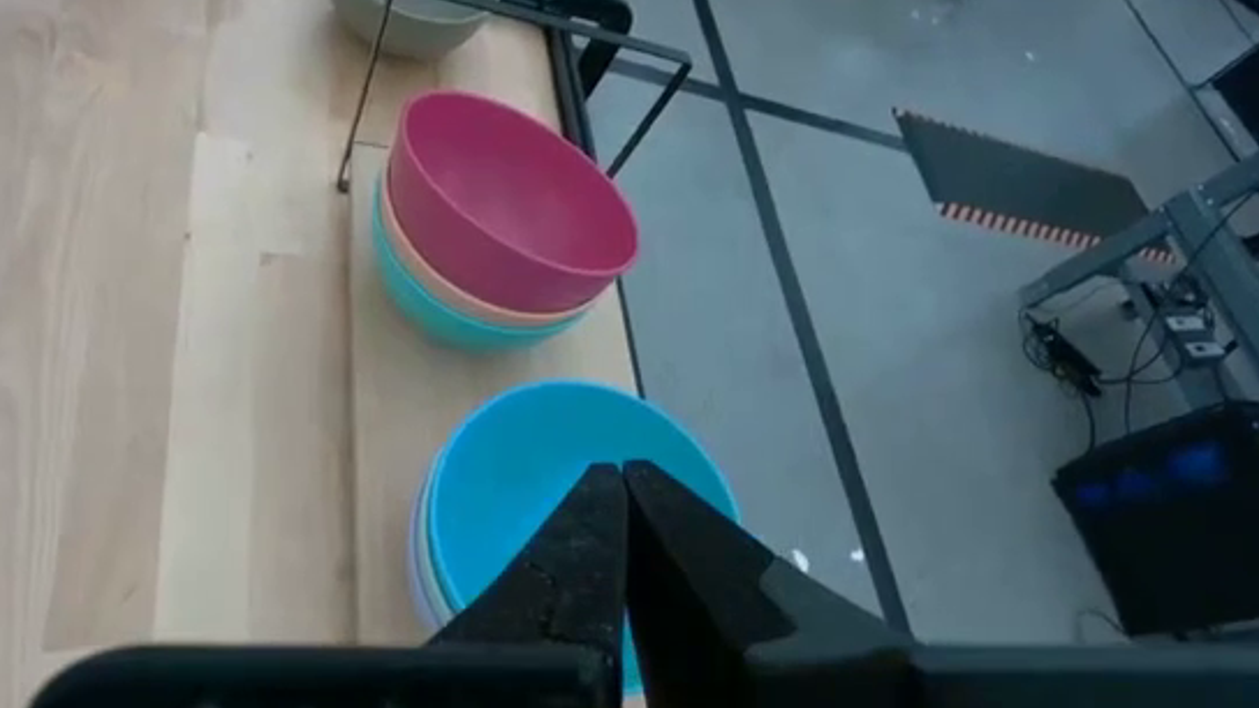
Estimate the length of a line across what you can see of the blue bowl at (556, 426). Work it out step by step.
Real size ≈ 13.2 cm
Opposite edges: (429, 517), (685, 434)
Apparent size = √((685 - 429)² + (517 - 434)²) = 269 px
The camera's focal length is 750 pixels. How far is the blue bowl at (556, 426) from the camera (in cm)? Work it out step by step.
Depth = focal length × real size / apparent size = 750 × 13.2 / 269 = 36.8 cm
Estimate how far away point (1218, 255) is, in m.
1.97
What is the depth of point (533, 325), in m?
0.41
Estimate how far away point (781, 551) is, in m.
1.60
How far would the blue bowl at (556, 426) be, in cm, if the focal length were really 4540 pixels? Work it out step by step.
Depth = focal length × real size / apparent size = 4540 × 13.2 / 269 = 222.8 cm
